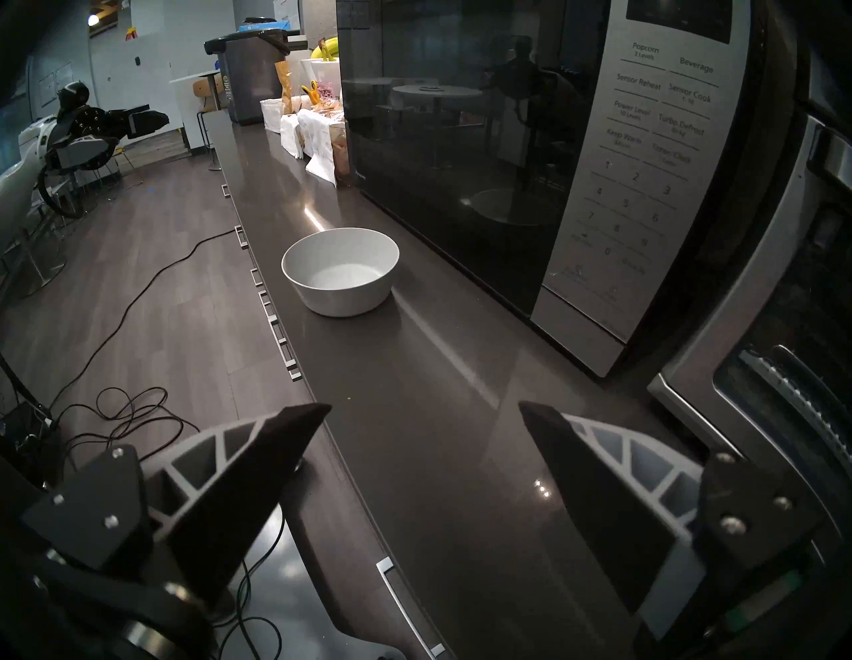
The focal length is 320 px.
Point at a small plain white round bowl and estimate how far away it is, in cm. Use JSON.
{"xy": [341, 269], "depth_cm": 38.4}
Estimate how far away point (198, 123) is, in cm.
361.6
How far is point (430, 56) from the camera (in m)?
0.282
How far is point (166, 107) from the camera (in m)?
3.724
